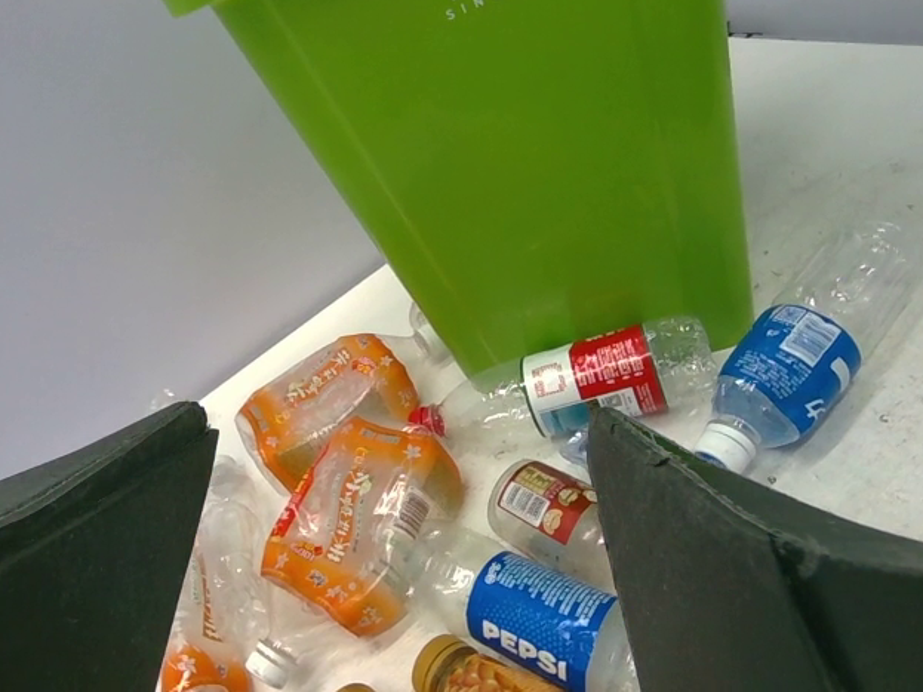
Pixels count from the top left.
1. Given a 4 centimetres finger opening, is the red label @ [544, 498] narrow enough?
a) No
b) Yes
a)
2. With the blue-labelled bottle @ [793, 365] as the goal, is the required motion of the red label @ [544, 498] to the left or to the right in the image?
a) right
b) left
a)
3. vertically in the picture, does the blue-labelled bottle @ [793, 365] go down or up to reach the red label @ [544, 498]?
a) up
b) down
b)
